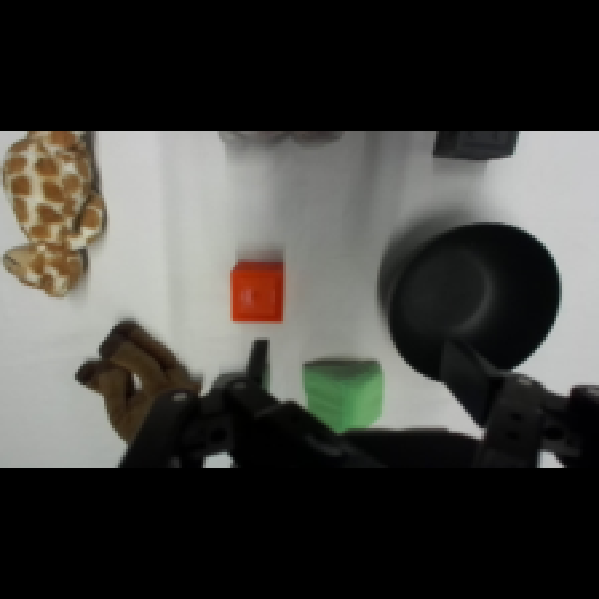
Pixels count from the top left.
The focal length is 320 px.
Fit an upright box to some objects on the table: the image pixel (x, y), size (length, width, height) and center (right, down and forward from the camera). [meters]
red block: [258, 287]; [0.059, 0.052, 0.051]; [-0.045, -0.013, 0.362] m

